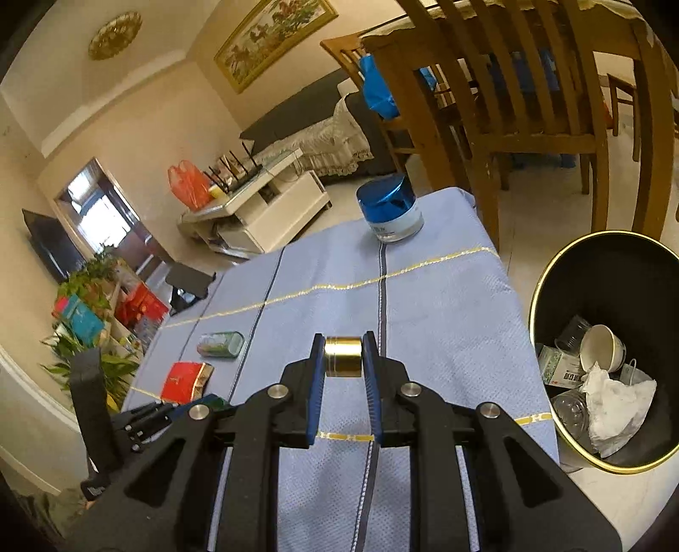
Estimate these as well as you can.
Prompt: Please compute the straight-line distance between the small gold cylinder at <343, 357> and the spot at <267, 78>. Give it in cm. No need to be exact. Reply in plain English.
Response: A straight line from the small gold cylinder at <343, 357> to the spot at <267, 78> would be 327cm long.

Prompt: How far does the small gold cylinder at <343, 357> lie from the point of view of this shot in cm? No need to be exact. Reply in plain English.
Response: In camera coordinates, the small gold cylinder at <343, 357> has a depth of 11cm.

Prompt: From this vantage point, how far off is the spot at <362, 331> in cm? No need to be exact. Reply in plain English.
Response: The spot at <362, 331> lies at roughly 22cm from the camera.

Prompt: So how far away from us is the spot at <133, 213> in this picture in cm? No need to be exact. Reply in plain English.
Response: Looking through the camera, the spot at <133, 213> is about 242cm away.

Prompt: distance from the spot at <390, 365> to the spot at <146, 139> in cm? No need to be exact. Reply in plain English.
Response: The segment joining the spot at <390, 365> and the spot at <146, 139> has a length of 378cm.

